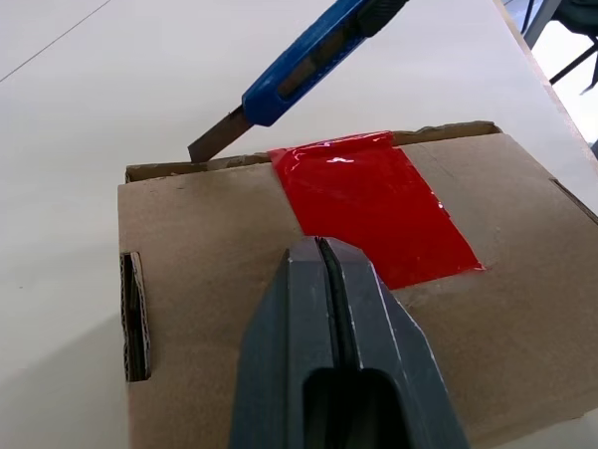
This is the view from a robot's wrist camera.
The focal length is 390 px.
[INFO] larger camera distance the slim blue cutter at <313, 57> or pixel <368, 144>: pixel <368, 144>
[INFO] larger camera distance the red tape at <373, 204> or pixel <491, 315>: the red tape at <373, 204>
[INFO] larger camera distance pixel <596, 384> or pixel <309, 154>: pixel <309, 154>
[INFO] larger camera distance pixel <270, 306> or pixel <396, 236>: pixel <396, 236>
